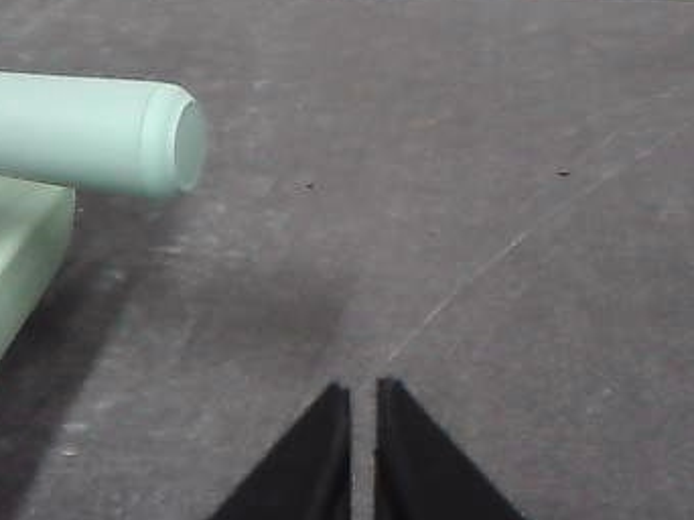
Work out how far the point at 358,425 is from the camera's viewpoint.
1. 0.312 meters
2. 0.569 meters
1
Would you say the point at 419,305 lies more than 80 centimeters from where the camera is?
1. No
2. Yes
1
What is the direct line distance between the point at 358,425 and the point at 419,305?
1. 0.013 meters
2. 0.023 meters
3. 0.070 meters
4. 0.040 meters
3
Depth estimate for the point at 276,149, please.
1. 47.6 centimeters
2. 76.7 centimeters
1
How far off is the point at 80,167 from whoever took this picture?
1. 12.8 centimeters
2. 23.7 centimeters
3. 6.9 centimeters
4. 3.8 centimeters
2
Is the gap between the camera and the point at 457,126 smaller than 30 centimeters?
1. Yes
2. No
2
